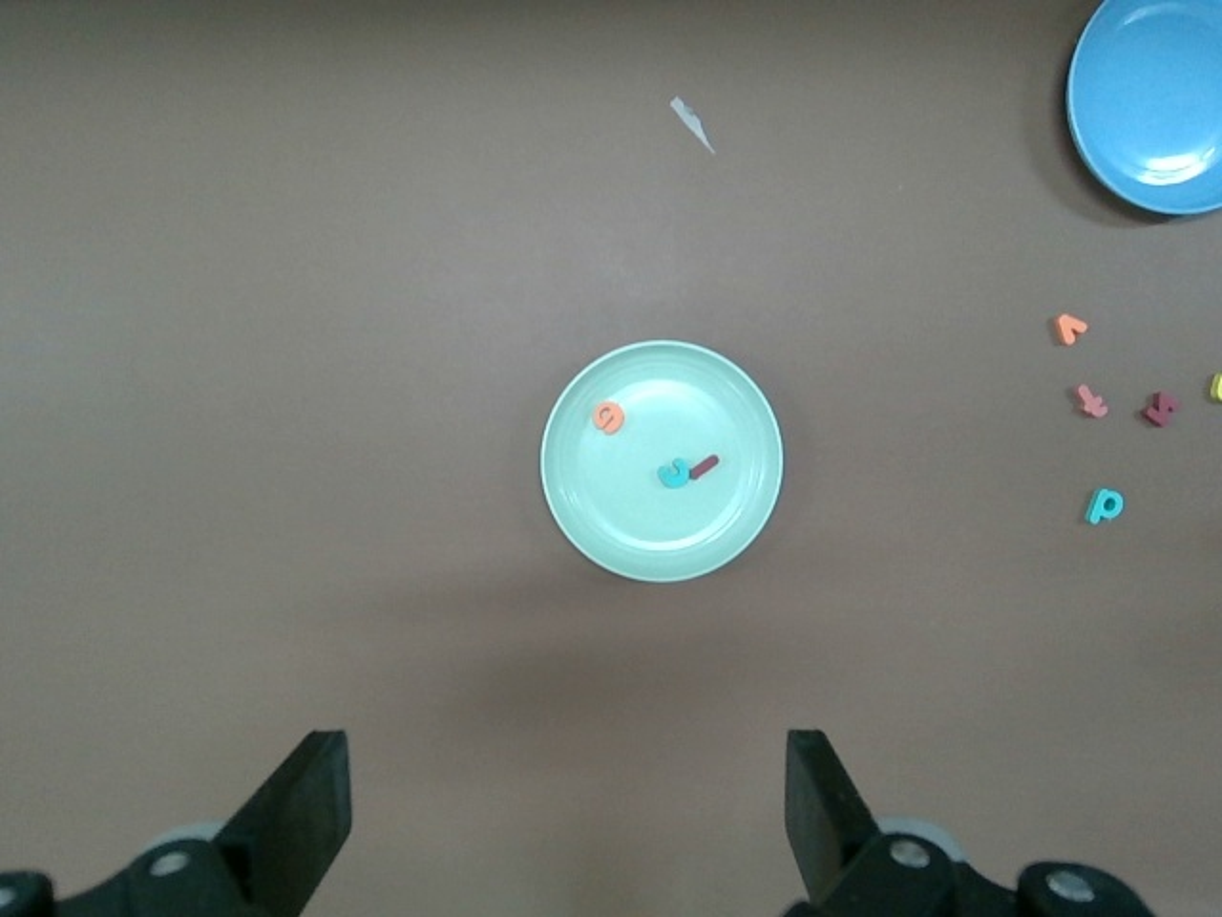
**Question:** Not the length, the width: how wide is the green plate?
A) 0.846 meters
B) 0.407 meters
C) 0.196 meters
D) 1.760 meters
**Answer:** C

